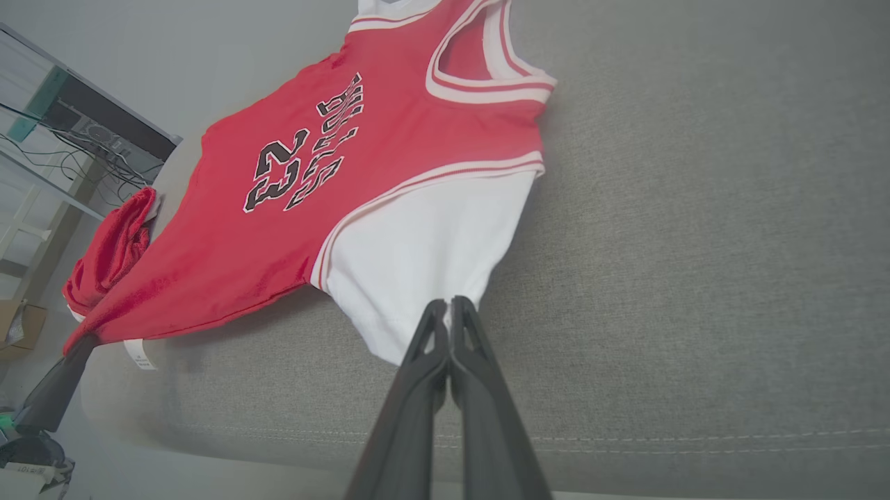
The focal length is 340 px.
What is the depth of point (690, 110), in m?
0.189
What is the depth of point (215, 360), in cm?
32.3
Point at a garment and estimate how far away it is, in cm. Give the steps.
Position in the image: (119, 244)
Opposite edges: (67, 303), (155, 200)
Apparent span = √((155 − 67)² + (303 − 200)²) = 135 px
Physical span ≈ 16.0 cm
Depth = focal length × physical span / apparent span = 340 × 16.0 / 135 = 40.3 cm
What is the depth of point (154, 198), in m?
0.454
